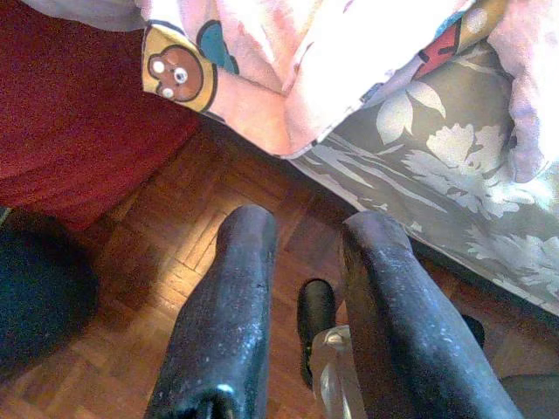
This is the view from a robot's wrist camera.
Prompt: Please tell me the depth of the spot at [504, 148] as seen from the camera.
A) 56.6 centimetres
B) 36.5 centimetres
C) 23.6 centimetres
D) 87.6 centimetres
Response: C

Prompt: The spot at [502, 135]: more than 50 centimetres from the lens or not?
A) Yes
B) No
Response: B

Prompt: Which of the spot at [196, 220] and the spot at [514, 159] is the camera farther from?
A) the spot at [514, 159]
B) the spot at [196, 220]
Response: B

